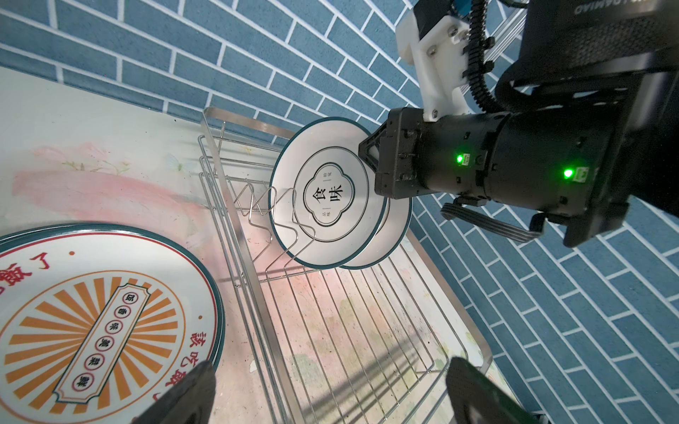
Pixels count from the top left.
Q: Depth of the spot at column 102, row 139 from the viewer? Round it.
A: 0.31 m
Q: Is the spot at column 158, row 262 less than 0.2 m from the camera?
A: no
